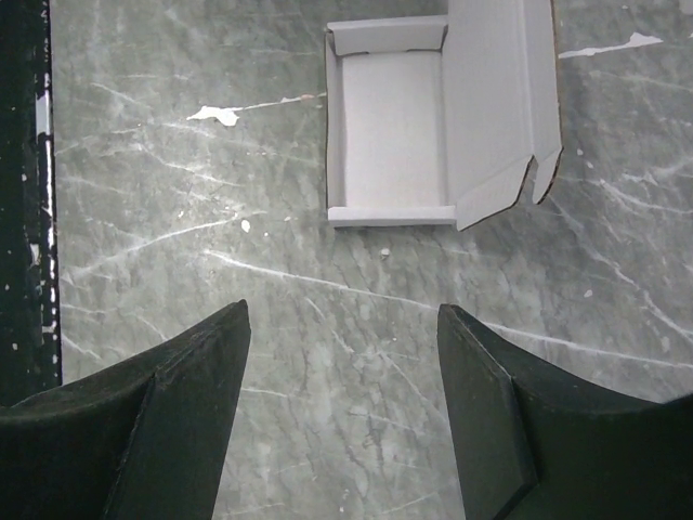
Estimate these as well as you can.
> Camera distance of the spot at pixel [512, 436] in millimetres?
~77 mm.
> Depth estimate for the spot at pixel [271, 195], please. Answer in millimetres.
~320 mm.
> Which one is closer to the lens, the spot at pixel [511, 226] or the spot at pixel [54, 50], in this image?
The spot at pixel [511, 226].
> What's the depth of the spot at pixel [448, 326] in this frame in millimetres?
~130 mm.
